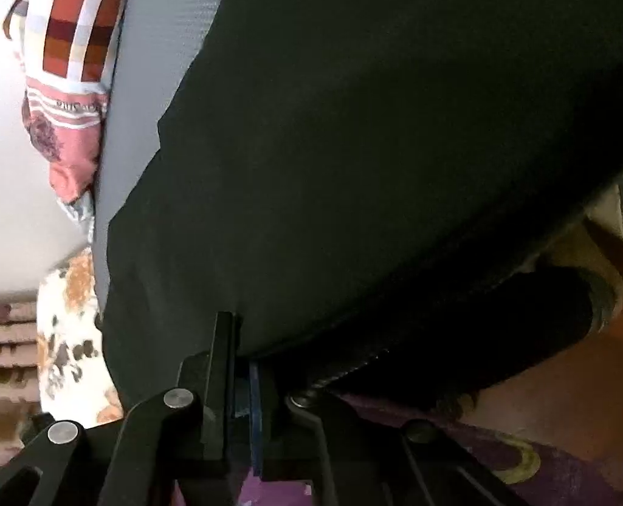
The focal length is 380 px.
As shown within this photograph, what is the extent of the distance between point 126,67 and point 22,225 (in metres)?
0.69

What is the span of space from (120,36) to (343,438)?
51.7cm

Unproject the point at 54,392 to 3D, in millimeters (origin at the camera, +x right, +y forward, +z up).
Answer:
(-635, 749, -377)

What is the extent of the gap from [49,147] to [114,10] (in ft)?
0.95

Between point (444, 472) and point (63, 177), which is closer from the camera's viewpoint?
point (444, 472)

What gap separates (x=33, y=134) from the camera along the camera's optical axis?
491 mm

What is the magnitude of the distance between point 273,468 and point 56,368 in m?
0.97

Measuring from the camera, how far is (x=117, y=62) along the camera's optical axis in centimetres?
41.0

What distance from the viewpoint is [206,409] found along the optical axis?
0.08 m

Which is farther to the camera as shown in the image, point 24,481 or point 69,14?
point 69,14

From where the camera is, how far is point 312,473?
2.74 inches

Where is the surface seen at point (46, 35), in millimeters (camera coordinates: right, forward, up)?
(-335, 338, 286)

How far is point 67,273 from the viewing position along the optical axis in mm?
843

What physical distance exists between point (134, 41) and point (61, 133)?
8.96 inches

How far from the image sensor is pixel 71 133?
18.19 inches

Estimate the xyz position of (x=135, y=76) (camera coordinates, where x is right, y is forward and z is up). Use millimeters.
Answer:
(-186, 345, 194)

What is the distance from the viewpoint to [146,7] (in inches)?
11.72

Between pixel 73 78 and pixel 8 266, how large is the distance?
795 mm

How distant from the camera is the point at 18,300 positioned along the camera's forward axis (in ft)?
3.16

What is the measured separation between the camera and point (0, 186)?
2.145 ft

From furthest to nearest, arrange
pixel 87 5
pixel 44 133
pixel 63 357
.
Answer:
pixel 63 357
pixel 44 133
pixel 87 5

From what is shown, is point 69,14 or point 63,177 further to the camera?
point 63,177

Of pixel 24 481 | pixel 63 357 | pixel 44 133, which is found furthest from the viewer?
pixel 63 357
